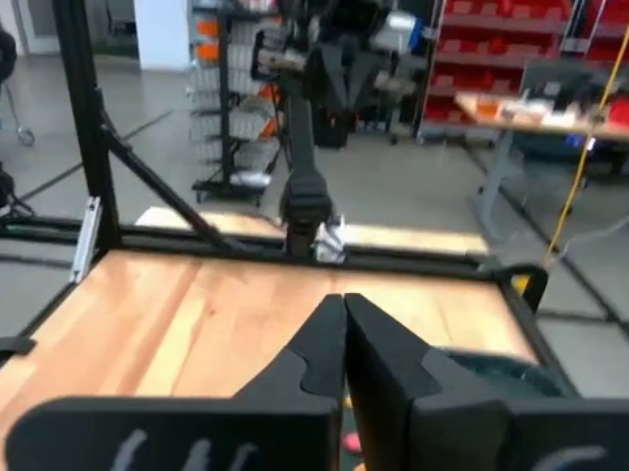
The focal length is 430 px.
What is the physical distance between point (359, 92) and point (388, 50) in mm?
72

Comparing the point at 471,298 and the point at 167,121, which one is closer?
the point at 471,298

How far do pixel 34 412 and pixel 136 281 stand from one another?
0.742 m

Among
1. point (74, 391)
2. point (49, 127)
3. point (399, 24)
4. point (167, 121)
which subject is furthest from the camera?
point (167, 121)

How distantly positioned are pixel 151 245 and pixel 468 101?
2.627 m

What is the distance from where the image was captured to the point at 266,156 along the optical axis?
10.590 feet

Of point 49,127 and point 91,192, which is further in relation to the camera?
point 49,127

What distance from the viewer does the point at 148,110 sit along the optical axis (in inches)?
191.64

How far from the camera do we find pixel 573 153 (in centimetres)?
325.6

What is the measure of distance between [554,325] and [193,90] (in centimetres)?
255.1

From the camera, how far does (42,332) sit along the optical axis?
0.588 metres

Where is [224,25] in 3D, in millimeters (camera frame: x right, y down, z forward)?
(-558, -1304, 2608)

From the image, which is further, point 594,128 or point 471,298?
point 594,128

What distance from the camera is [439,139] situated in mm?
5144

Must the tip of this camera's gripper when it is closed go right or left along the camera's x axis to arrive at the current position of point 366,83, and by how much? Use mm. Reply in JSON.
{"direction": "right", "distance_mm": 46}

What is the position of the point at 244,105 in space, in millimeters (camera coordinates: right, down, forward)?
(-499, -922, 2989)

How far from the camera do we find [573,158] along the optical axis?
3.275m

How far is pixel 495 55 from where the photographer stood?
4456 mm

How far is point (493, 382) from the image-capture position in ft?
1.866

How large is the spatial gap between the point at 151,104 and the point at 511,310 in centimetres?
518.4

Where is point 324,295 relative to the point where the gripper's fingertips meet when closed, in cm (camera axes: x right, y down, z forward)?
(1.0, 8.2, 61.5)

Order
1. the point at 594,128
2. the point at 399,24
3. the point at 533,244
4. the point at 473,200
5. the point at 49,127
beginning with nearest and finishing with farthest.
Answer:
the point at 399,24 < the point at 594,128 < the point at 533,244 < the point at 473,200 < the point at 49,127

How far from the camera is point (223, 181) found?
9.887ft

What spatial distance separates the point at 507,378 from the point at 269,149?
2876 mm

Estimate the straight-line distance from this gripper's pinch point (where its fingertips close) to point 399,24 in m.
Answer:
0.427

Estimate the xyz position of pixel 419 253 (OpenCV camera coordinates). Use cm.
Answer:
(20.6, 3.5, 84.0)

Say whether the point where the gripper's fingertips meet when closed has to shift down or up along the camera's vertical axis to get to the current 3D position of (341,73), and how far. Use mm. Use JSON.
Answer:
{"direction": "up", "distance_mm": 183}
